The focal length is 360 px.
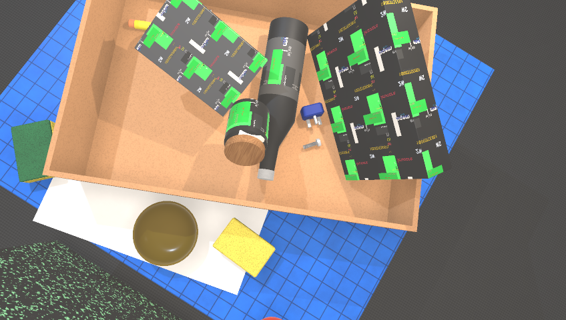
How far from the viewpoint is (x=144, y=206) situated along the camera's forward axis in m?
0.683

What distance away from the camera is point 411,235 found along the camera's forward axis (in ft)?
4.518

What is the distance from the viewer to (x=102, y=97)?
70.0 cm

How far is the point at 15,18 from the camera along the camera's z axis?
1.382 metres

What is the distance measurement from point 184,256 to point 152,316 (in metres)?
0.657

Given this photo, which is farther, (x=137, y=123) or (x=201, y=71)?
(x=137, y=123)

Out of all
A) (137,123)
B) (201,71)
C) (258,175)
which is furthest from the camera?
(137,123)

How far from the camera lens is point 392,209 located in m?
0.690

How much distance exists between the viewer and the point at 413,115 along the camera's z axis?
0.515 metres

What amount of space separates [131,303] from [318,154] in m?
0.853

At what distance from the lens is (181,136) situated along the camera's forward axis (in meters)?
0.703

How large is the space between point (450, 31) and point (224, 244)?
1359 millimetres

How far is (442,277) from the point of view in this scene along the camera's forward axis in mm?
1364

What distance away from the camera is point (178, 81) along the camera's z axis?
0.603 m

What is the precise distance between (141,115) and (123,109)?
38 millimetres

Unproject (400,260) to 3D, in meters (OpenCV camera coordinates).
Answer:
(0.442, 0.377, 1.361)

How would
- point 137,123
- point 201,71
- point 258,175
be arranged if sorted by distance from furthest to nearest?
1. point 137,123
2. point 258,175
3. point 201,71

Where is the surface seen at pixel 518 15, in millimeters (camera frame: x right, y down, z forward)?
(999, -616, 1540)

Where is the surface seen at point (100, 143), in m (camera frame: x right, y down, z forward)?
(-0.347, -0.031, 0.690)

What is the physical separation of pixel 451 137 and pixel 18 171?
83.0 centimetres

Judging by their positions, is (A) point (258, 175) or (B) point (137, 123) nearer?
(A) point (258, 175)

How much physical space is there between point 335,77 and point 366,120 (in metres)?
0.099
